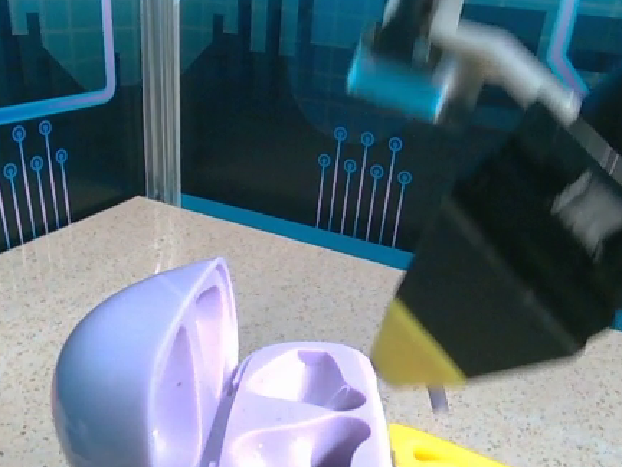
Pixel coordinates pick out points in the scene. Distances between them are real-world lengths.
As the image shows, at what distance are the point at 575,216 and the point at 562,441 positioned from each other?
0.35 meters

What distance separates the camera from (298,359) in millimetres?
87

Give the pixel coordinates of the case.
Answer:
(298, 460)

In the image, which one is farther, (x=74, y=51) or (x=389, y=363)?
(x=74, y=51)

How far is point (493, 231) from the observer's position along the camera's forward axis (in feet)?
0.55

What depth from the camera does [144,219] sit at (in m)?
0.74

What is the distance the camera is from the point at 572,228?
15.0 cm

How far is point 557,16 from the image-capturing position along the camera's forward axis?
1.903ft

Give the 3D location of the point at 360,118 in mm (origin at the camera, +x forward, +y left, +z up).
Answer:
(705, -61, 142)

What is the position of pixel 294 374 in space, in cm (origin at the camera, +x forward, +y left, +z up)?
(8.6, 0.3, -2.2)

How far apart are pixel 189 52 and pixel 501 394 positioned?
23.27 inches

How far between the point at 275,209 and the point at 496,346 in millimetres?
650

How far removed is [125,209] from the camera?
0.77 m

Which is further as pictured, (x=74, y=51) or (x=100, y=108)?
(x=100, y=108)

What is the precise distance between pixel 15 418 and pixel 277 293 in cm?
27.6

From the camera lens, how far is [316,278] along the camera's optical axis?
631mm

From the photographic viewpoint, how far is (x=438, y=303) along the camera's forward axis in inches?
6.84

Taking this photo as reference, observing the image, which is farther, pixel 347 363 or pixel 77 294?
pixel 77 294
